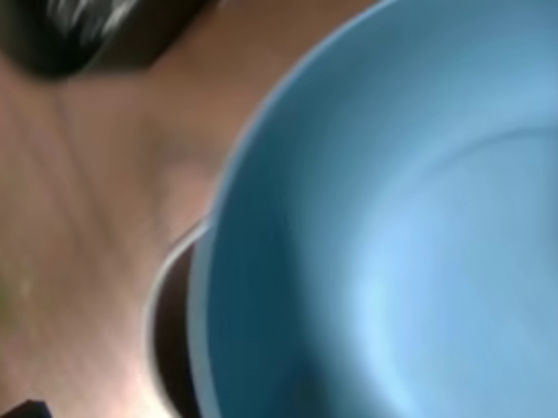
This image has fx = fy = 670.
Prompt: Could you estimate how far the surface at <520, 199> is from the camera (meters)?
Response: Close to 0.209 meters.

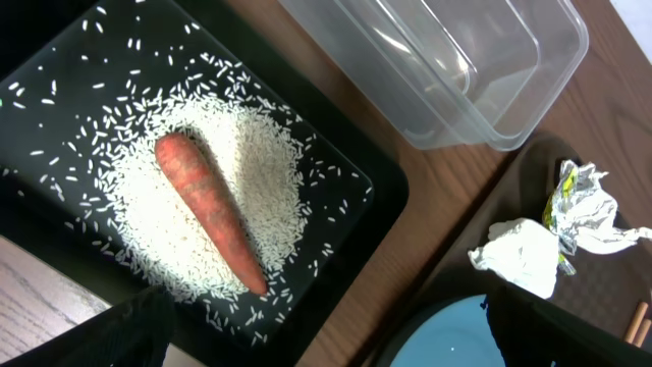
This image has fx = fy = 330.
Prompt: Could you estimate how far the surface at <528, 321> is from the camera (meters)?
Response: Close to 0.078 meters.

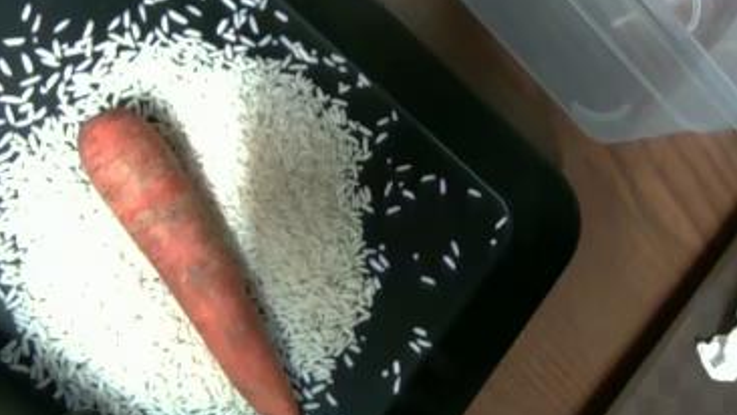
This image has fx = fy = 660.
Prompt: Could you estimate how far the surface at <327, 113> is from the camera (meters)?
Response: Close to 0.264 meters.

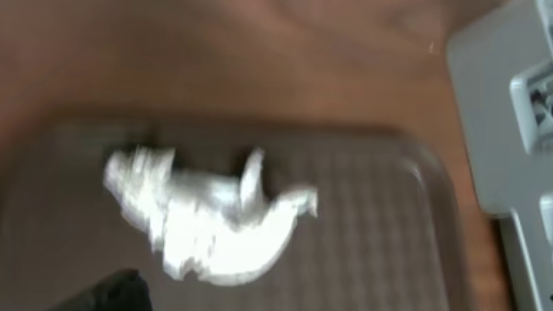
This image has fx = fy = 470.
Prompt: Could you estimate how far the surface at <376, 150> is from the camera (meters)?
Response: Close to 0.349 meters.

